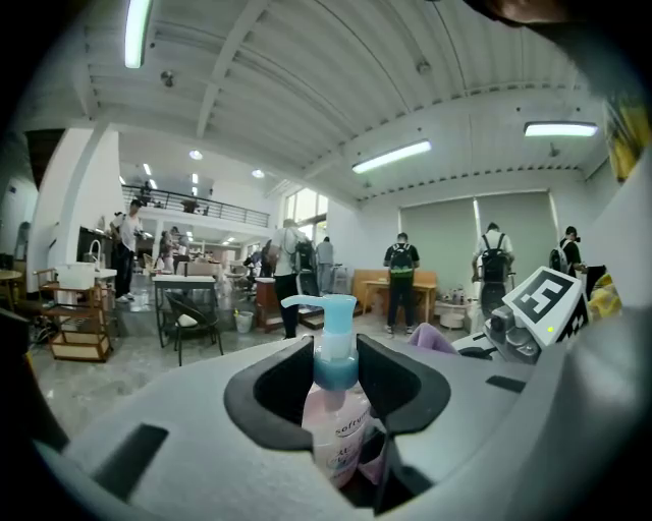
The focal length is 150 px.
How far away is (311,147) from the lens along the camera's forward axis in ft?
7.082

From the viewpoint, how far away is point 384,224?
12.366 feet

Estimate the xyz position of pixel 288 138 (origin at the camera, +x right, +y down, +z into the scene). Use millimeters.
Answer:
(-669, -1864, 1958)

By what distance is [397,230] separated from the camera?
139.68 inches

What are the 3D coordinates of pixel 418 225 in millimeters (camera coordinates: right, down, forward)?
(2009, -822, 3314)

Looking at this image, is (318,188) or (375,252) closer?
(318,188)

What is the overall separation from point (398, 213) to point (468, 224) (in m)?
1.591

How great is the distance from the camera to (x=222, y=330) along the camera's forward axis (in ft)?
5.978

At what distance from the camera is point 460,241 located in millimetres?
2698

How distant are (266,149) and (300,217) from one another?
12.386 ft

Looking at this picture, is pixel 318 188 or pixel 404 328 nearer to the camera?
pixel 404 328

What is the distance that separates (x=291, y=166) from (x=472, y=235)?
12.656 ft

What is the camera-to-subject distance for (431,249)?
10.222 ft

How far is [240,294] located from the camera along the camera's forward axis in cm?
299.9

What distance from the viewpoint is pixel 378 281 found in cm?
325.2

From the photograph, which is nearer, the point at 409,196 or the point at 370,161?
the point at 370,161

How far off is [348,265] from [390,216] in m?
1.748
